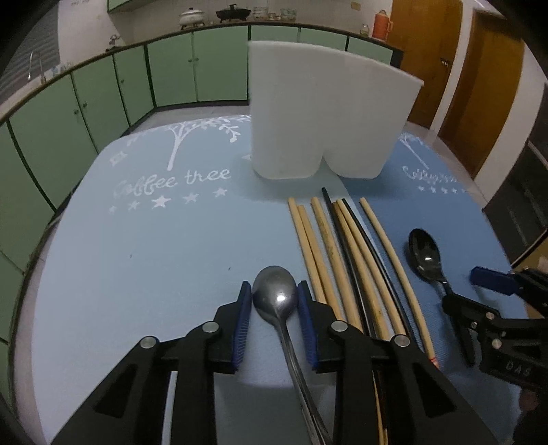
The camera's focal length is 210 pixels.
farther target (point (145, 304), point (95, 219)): point (95, 219)
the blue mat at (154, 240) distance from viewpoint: 15 centimetres
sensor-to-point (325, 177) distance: 20 centimetres
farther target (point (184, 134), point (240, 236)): point (184, 134)
